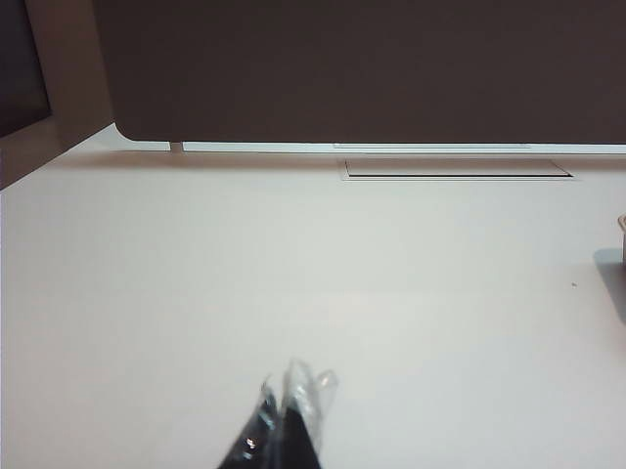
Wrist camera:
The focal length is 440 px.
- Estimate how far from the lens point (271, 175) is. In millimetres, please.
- 727 mm
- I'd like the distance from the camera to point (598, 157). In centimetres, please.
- 83.2 cm
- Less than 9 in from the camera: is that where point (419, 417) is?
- no
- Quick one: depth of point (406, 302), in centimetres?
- 41.2 cm
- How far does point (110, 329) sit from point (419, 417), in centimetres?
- 25.6 cm
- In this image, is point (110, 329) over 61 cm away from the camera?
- no
